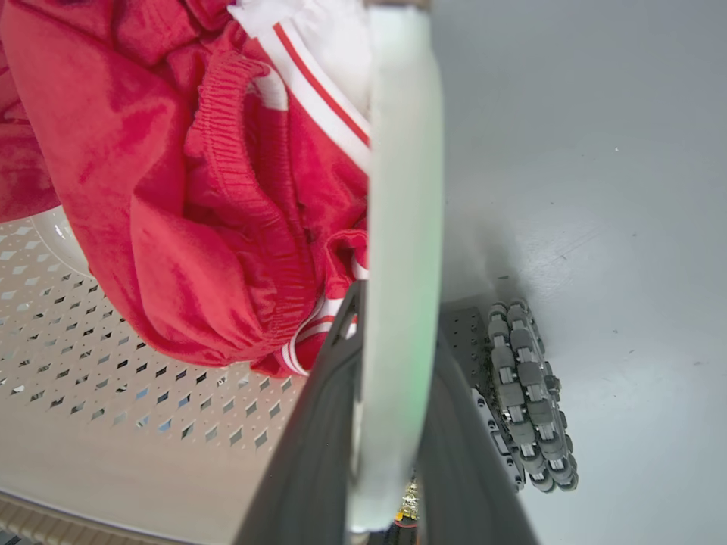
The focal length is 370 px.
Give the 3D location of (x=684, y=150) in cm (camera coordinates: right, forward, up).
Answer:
(15.9, 17.5, 6.1)

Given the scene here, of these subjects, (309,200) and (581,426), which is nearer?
(309,200)

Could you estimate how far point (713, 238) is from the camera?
0.189 meters

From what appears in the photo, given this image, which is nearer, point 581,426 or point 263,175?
point 263,175

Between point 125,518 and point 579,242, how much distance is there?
9.98 inches

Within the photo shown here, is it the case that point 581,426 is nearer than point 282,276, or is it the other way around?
point 282,276

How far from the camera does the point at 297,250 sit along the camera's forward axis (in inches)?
7.51

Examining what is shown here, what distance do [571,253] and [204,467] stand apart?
0.219 meters

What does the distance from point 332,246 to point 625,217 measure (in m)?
0.159

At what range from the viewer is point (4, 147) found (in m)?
0.211

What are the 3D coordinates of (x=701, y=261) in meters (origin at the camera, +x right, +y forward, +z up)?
(0.186, 0.196, 0.006)

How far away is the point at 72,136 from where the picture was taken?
7.50 inches

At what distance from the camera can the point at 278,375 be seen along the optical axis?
21.3cm

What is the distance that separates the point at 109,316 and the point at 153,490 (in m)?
0.128

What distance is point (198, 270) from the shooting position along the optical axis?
0.170 meters

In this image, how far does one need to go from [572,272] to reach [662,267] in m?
0.048

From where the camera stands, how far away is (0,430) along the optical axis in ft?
0.598

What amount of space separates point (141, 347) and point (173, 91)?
14.8 centimetres

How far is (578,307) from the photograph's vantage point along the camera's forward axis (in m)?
0.224

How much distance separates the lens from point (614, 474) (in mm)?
275

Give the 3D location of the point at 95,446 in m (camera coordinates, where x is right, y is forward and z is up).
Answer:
(-0.126, 0.178, -0.082)
